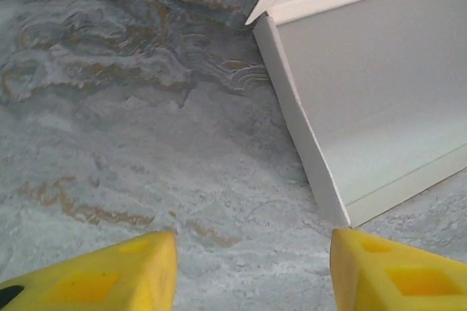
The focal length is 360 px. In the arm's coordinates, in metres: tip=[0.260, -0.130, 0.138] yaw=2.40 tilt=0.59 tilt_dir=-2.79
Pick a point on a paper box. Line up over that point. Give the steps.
Paper box: at (394, 24)
Going straight down, the gripper lands at: (190, 190)
Gap right in the image: about 0.146 m
Gap up in the image: about 0.113 m
Image right, in the arm's axes = (cos(yaw), sin(yaw)) = (cos(2.40), sin(2.40)) = (-0.737, 0.675)
Image up, in the arm's axes = (-sin(yaw), cos(yaw)) = (-0.675, -0.737)
Move = gap right * image right + gap up * image up = 0.146 * (-0.737, 0.675) + 0.113 * (-0.675, -0.737) = (-0.184, 0.015) m
New position = tip + move = (0.260, -0.130) + (-0.184, 0.015) = (0.076, -0.115) m
Distance to move = sqrt((-0.184)^2 + 0.015^2) = 0.185 m
Lined up to begin with (within 0.02 m)? 0.185 >= 0.02, so no
